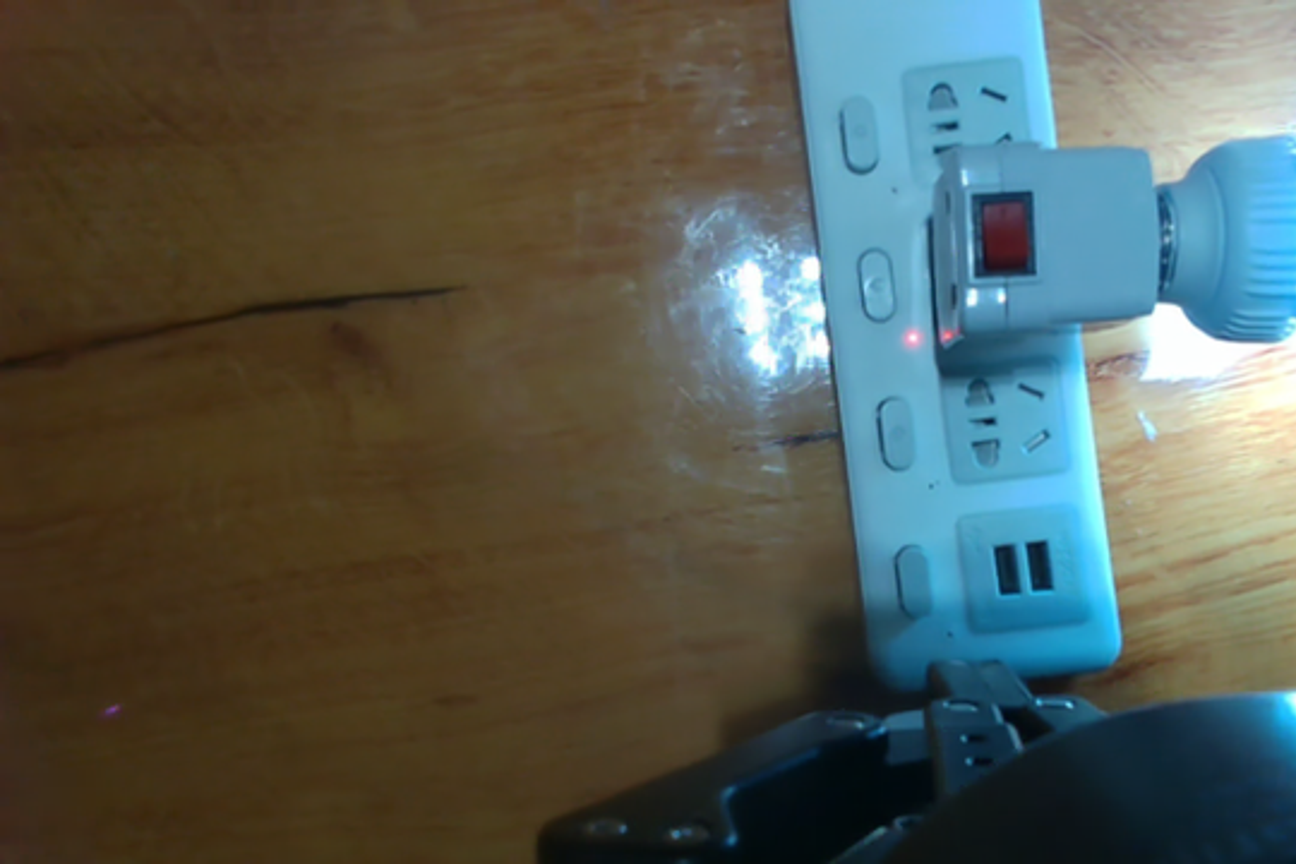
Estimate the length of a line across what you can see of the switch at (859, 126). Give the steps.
True span ≈ 2.2 cm
Opposite edges: (859, 97), (859, 174)
Apparent span = 174 − 97 = 77 px
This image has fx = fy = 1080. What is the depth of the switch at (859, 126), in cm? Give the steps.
Depth = focal length × true span ÷ apparent span = 1080 × 2.2 ÷ 77 = 30.9 cm
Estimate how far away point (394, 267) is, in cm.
34.1
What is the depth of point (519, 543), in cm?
33.9
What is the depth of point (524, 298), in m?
0.34
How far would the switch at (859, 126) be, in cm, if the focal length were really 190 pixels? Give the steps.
Depth = focal length × true span ÷ apparent span = 190 × 2.2 ÷ 77 = 5.4 cm
